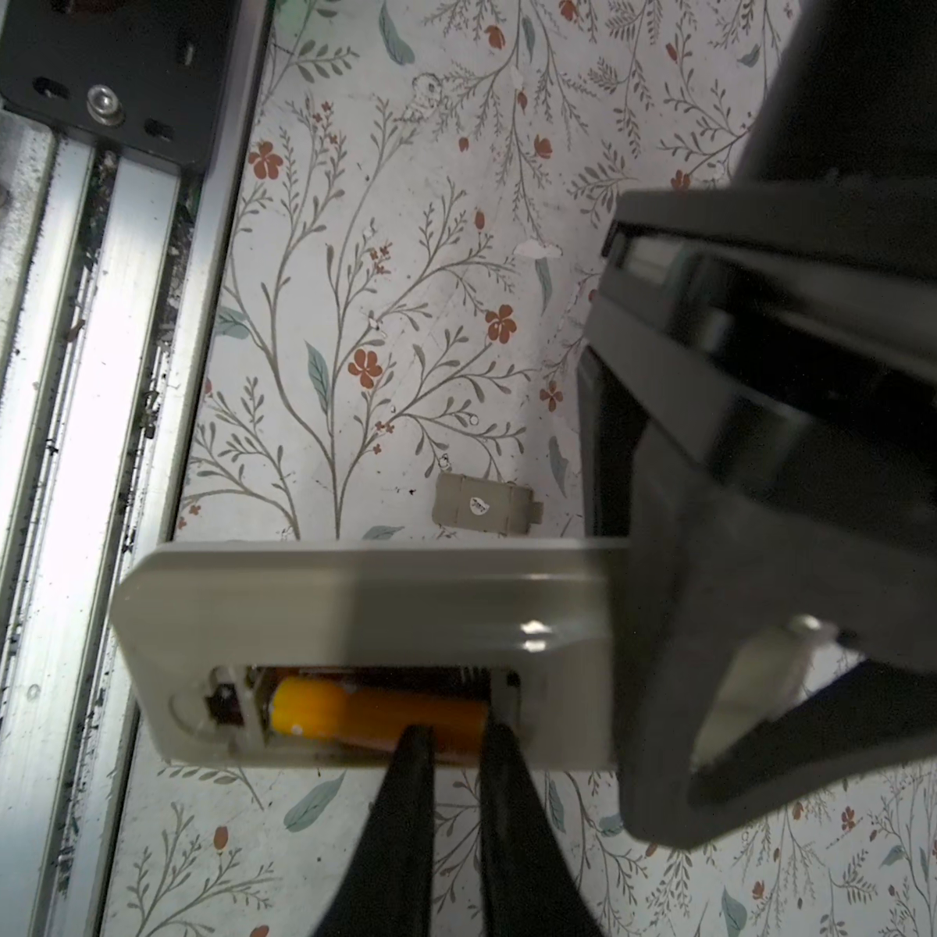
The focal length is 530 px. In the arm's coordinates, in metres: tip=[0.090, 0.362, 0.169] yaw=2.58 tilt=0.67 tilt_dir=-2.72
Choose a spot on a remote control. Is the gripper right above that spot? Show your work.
Remote control: pixel (363, 599)
Where the gripper would land: (451, 754)
Gap right in the image ≈ -0.018 m
Gap up in the image ≈ 0.028 m
Image right, in the arm's axes = (cos(yaw), sin(yaw)) = (cos(2.58), sin(2.58)) = (-0.846, 0.533)
Image up, in the arm's axes = (-sin(yaw), cos(yaw)) = (-0.533, -0.846)
Move = gap right * image right + gap up * image up = -0.018 * (-0.846, 0.533) + 0.028 * (-0.533, -0.846) = (0.000, -0.033) m
Goal = tip + move = (0.090, 0.362) + (0.000, -0.033) = (0.090, 0.329) m
Distance to move = sqrt(0.000^2 + (-0.033)^2) = 0.033 m
Lined up (within 0.02 m)? 0.033 >= 0.02, so no
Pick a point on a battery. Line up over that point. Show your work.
Battery: pixel (347, 712)
Where the gripper would land: (451, 754)
Gap right in the image ≈ -0.017 m
Gap up in the image ≈ 0.008 m
Image right, in the arm's axes = (cos(yaw), sin(yaw)) = (cos(2.58), sin(2.58)) = (-0.846, 0.533)
Image up, in the arm's axes = (-sin(yaw), cos(yaw)) = (-0.533, -0.846)
Move = gap right * image right + gap up * image up = -0.017 * (-0.846, 0.533) + 0.008 * (-0.533, -0.846) = (0.010, -0.016) m
Goal = tip + move = (0.090, 0.362) + (0.010, -0.016) = (0.100, 0.346) m
Distance to move = sqrt(0.010^2 + (-0.016)^2) = 0.019 m
Already lined up (within 0.02 m)? 0.019 < 0.02, so yes
